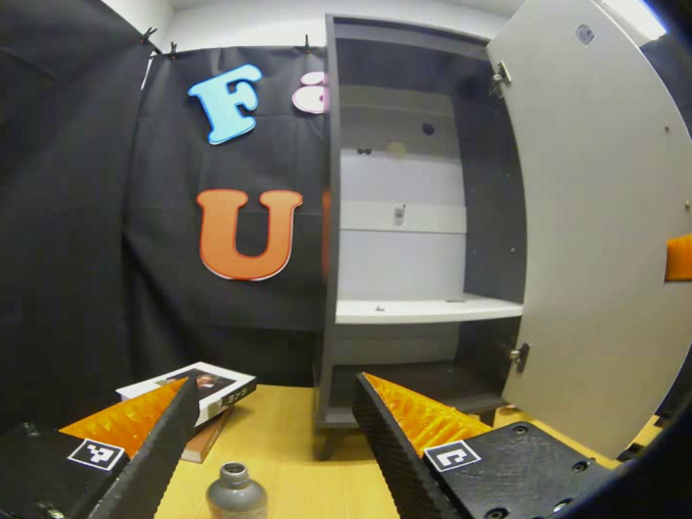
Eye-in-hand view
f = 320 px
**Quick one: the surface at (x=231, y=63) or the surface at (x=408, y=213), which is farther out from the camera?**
the surface at (x=231, y=63)

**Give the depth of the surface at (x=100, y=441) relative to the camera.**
6.5 cm

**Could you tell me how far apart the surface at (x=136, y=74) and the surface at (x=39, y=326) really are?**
96.4 cm

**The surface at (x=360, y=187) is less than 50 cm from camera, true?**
nope

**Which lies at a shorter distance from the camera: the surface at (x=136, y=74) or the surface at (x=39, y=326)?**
the surface at (x=39, y=326)

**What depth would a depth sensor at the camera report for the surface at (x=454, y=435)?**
9.3 cm

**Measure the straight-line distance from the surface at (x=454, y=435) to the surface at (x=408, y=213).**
65.0 cm

